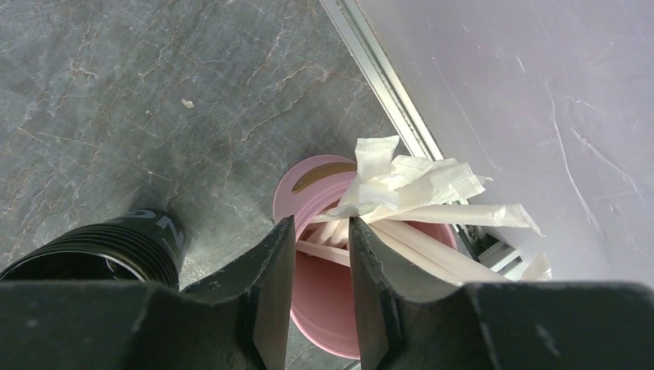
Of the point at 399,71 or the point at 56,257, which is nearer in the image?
the point at 56,257

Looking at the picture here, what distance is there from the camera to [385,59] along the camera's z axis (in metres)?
0.334

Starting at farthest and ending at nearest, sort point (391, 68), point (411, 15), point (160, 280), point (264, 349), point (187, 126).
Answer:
point (391, 68) > point (187, 126) > point (411, 15) > point (160, 280) > point (264, 349)

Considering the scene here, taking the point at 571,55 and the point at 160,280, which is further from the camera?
the point at 160,280

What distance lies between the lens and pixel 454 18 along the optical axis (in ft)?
0.755

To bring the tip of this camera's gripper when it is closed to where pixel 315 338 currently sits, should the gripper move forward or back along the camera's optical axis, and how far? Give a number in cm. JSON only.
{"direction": "forward", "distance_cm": 4.2}

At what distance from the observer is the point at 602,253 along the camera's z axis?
0.247 metres

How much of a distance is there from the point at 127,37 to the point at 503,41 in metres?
0.287

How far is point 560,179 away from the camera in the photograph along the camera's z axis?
0.238 meters

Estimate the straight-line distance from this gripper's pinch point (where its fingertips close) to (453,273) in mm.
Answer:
82

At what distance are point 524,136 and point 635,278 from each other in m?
0.125

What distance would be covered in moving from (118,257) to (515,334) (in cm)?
20.3

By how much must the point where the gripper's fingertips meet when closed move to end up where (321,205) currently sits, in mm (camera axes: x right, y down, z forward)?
(-1, -6, 38)

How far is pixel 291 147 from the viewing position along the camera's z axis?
0.319 m

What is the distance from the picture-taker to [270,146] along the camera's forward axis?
1.034ft

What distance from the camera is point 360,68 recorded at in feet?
1.042

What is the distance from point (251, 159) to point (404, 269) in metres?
0.249

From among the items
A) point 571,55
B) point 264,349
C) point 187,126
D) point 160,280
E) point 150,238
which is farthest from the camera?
point 187,126

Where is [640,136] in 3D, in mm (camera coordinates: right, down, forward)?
(156, -25, 164)

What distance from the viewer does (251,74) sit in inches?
11.80

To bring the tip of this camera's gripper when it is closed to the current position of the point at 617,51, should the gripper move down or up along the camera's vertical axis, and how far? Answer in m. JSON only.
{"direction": "up", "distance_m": 0.077}

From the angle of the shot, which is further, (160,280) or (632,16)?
(160,280)

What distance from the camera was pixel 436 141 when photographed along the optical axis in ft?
1.220

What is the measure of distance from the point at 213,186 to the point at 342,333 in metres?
0.182

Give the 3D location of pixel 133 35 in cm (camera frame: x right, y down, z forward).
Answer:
(-16.1, -12.6, 27.7)

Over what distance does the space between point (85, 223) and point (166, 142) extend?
10.5cm

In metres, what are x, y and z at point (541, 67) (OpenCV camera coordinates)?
(0.124, -0.069, 0.191)
